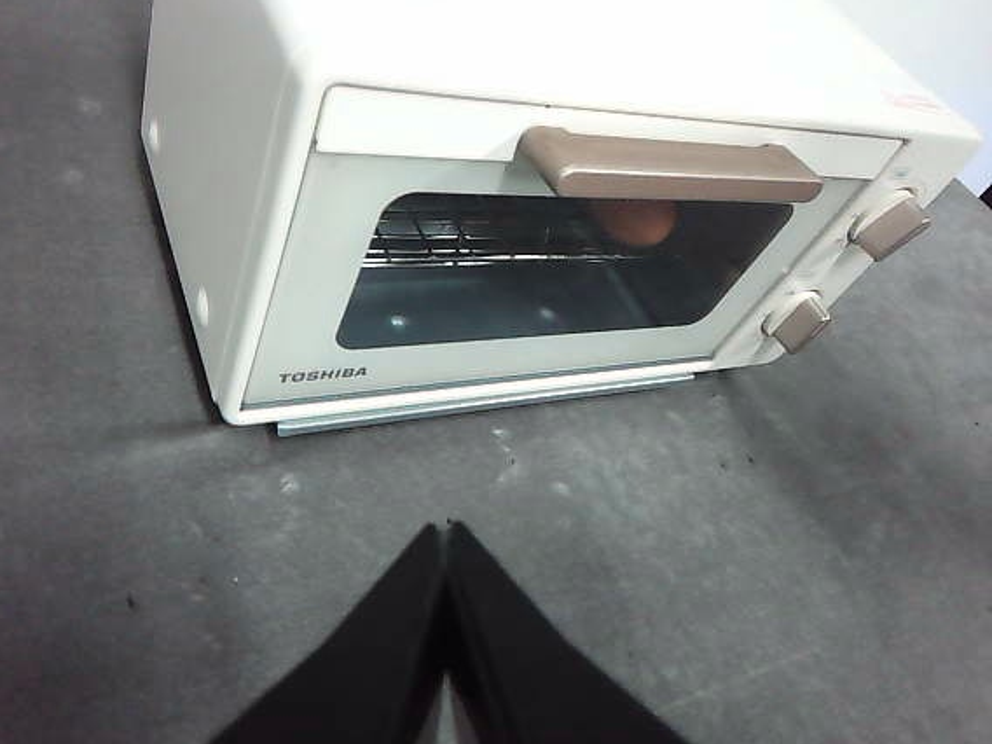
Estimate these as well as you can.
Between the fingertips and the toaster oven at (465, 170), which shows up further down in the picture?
The fingertips are further down in the picture.
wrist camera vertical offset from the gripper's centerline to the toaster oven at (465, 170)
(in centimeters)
Jog 3.4 cm up.
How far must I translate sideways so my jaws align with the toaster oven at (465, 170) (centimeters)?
Around 0.6 cm to the right.
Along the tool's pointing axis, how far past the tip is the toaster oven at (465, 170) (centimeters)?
18.0 cm along the approach axis.
